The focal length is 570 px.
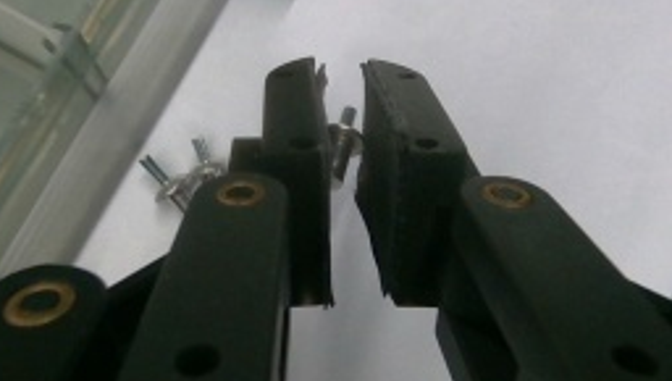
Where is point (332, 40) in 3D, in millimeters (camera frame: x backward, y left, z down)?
(-141, 1, -37)

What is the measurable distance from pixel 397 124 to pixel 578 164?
0.085 m

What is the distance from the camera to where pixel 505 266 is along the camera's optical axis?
6.9 centimetres

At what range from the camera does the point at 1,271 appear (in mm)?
119

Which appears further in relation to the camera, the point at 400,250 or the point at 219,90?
the point at 219,90

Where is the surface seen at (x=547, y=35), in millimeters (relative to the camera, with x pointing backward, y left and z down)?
(-155, -57, -42)

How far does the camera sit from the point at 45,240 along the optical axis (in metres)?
0.122

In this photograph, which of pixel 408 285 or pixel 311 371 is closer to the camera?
pixel 408 285

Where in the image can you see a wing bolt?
(345, 145)

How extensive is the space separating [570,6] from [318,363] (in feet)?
0.381

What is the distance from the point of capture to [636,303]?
0.206ft

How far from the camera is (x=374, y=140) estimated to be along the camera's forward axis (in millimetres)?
102

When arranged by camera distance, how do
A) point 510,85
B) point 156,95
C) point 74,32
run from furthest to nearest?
point 510,85
point 156,95
point 74,32

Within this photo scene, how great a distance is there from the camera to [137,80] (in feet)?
0.424

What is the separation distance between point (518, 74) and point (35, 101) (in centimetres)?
11.7

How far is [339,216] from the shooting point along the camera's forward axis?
13.8 centimetres

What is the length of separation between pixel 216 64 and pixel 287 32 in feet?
0.063

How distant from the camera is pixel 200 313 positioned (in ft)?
0.194
